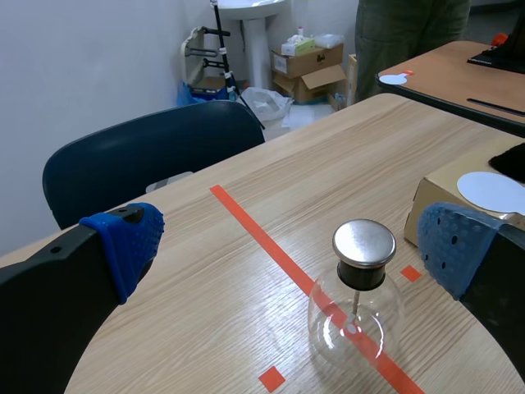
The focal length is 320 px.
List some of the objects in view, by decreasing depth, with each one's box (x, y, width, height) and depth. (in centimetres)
- cardboard box: [327, 93, 19, 19]; 226.3 cm
- clear plastic bag: [314, 34, 31, 15]; 216.3 cm
- cardboard box: [274, 65, 71, 38]; 213.7 cm
- cardboard box: [272, 44, 72, 35]; 211.8 cm
- tissue box: [281, 39, 35, 17]; 211.0 cm
- clear plastic bag: [241, 87, 52, 34]; 205.1 cm
- white pedestal sink: [218, 0, 70, 89]; 202.9 cm
- black tripod: [205, 0, 60, 130]; 195.2 cm
- cardboard box: [346, 54, 12, 52]; 192.4 cm
- brown table: [377, 41, 148, 96]; 82.5 cm
- dark blue chair: [43, 101, 221, 128]; 59.8 cm
- brown table: [67, 94, 458, 300]; 39.1 cm
- cardboard box: [404, 133, 121, 112]; 37.3 cm
- white paper disc: [458, 172, 67, 42]; 35.6 cm
- glass jar with lid: [308, 219, 96, 154]; 29.1 cm

